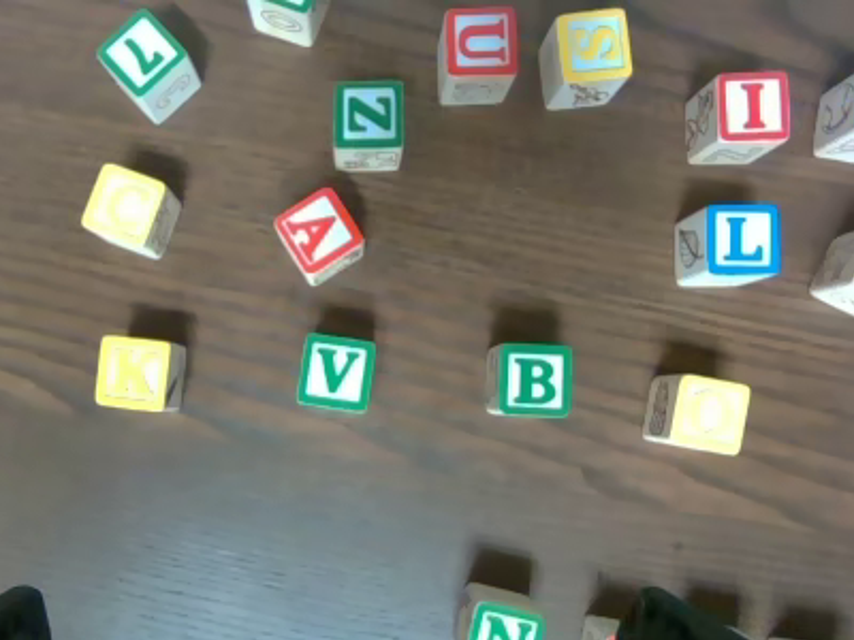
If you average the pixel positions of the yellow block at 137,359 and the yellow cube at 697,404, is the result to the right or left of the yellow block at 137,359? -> right
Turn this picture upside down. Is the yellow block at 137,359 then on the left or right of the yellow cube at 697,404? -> right
